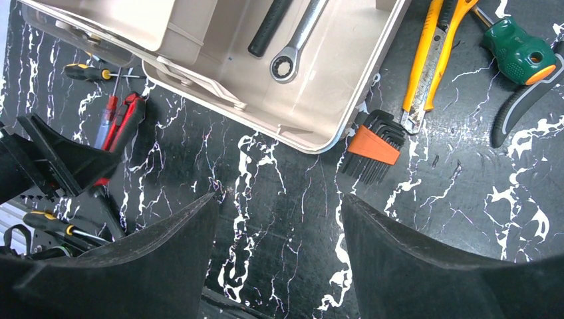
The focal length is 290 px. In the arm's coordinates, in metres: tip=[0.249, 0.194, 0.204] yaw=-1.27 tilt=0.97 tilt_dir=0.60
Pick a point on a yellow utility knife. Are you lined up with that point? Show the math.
Yellow utility knife: at (441, 26)
Spot straight below the gripper: (340, 182)
Offset right in the image ~ 0.103 m
Offset up in the image ~ 0.150 m
Image right, in the arm's axes = (cos(yaw), sin(yaw)) = (cos(-1.27), sin(-1.27)) = (0.296, -0.955)
Image up, in the arm's axes = (-sin(yaw), cos(yaw)) = (0.955, 0.296)
Move = offset right * image right + offset up * image up = 0.103 * (0.296, -0.955) + 0.150 * (0.955, 0.296) = (0.174, -0.054) m
Target = tip + move = (0.249, 0.194) + (0.174, -0.054) = (0.423, 0.140) m
Length of the move = sqrt(0.174**2 + (-0.054)**2) = 0.182 m
Lined up (within 0.02 m)? 0.182 >= 0.02, so no
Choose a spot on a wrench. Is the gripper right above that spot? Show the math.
Wrench: at (288, 56)
Spot straight below the gripper: (340, 182)
Offset right in the image ~ -0.052 m
Offset up in the image ~ 0.146 m
Image right, in the arm's axes = (cos(yaw), sin(yaw)) = (cos(-1.27), sin(-1.27)) = (0.296, -0.955)
Image up, in the arm's axes = (-sin(yaw), cos(yaw)) = (0.955, 0.296)
Move = offset right * image right + offset up * image up = -0.052 * (0.296, -0.955) + 0.146 * (0.955, 0.296) = (0.124, 0.093) m
Target = tip + move = (0.249, 0.194) + (0.124, 0.093) = (0.373, 0.287) m
Length of the move = sqrt(0.124**2 + 0.093**2) = 0.155 m
Lined up (within 0.02 m)? 0.155 >= 0.02, so no
